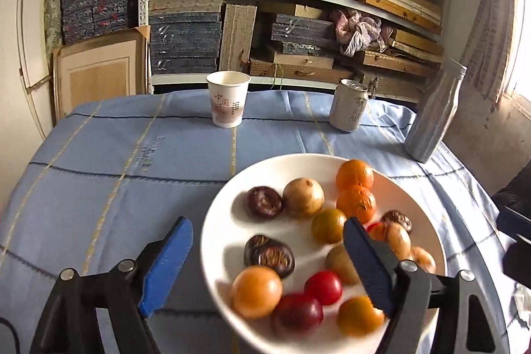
Does the blue checked cloth seen at (123,166) appear somewhere other than left of the photo's centre? -> no
If one arm comes in from the left edge of the photo and another from the right, which arm is farther from the blue checked cloth seen at (123,166), right or left? -> right
To find the paper cup in the image after spotting the tall silver bottle seen at (439,105), should I look right or left? -> left
If a laser pointer's dot moved from the paper cup to the tall silver bottle seen at (439,105) on a screen displaying this picture, would it travel right or left? -> right
